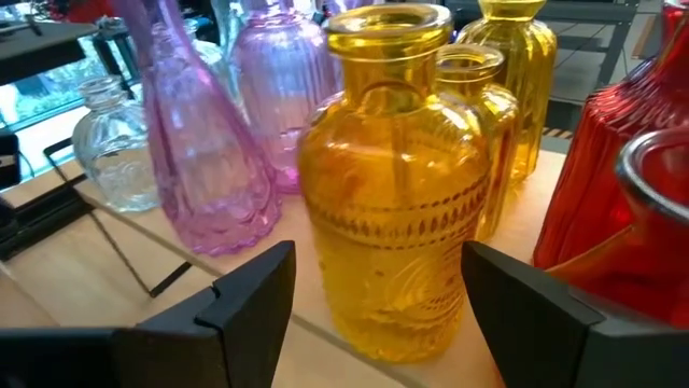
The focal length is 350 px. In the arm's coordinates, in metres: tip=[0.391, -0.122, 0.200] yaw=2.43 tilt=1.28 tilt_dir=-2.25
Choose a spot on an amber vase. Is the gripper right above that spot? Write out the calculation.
Amber vase: at (395, 165)
Spot straight below the gripper: (386, 254)
Offset right in the image ≈ 0.004 m
Offset up in the image ≈ 0.003 m
Image right, in the arm's axes = (cos(yaw), sin(yaw)) = (cos(2.43), sin(2.43)) = (-0.757, 0.653)
Image up, in the arm's axes = (-sin(yaw), cos(yaw)) = (-0.653, -0.757)
Move = offset right * image right + offset up * image up = 0.004 * (-0.757, 0.653) + 0.003 * (-0.653, -0.757) = (-0.005, 0.000) m
Goal = tip + move = (0.391, -0.122) + (-0.005, 0.000) = (0.386, -0.122) m
Distance to move = sqrt((-0.005)^2 + 0.000^2) = 0.005 m
Lined up (within 0.02 m)? 0.005 < 0.02, so yes
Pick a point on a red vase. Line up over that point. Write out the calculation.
Red vase: at (640, 106)
Spot straight below the gripper: (386, 254)
Offset right in the image ≈ 0.087 m
Offset up in the image ≈ 0.031 m
Image right, in the arm's axes = (cos(yaw), sin(yaw)) = (cos(2.43), sin(2.43)) = (-0.757, 0.653)
Image up, in the arm's axes = (-sin(yaw), cos(yaw)) = (-0.653, -0.757)
Move = offset right * image right + offset up * image up = 0.087 * (-0.757, 0.653) + 0.031 * (-0.653, -0.757) = (-0.086, 0.033) m
Goal = tip + move = (0.391, -0.122) + (-0.086, 0.033) = (0.305, -0.089) m
Distance to move = sqrt((-0.086)^2 + 0.033^2) = 0.092 m
Lined up to begin with (within 0.02 m)? 0.092 >= 0.02, so no
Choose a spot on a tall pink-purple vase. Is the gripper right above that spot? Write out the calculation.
Tall pink-purple vase: at (281, 57)
Spot straight below the gripper: (386, 254)
Offset right in the image ≈ -0.048 m
Offset up in the image ≈ 0.130 m
Image right, in the arm's axes = (cos(yaw), sin(yaw)) = (cos(2.43), sin(2.43)) = (-0.757, 0.653)
Image up, in the arm's axes = (-sin(yaw), cos(yaw)) = (-0.653, -0.757)
Move = offset right * image right + offset up * image up = -0.048 * (-0.757, 0.653) + 0.130 * (-0.653, -0.757) = (-0.049, -0.130) m
Goal = tip + move = (0.391, -0.122) + (-0.049, -0.130) = (0.342, -0.252) m
Distance to move = sqrt((-0.049)^2 + (-0.130)^2) = 0.139 m
Lined up (within 0.02 m)? 0.139 >= 0.02, so no
